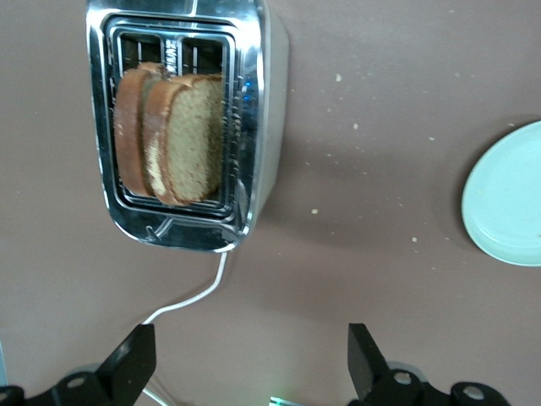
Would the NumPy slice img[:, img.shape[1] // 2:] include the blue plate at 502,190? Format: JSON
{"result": "yes"}
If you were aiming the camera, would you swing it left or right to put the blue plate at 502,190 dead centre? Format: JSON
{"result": "right"}
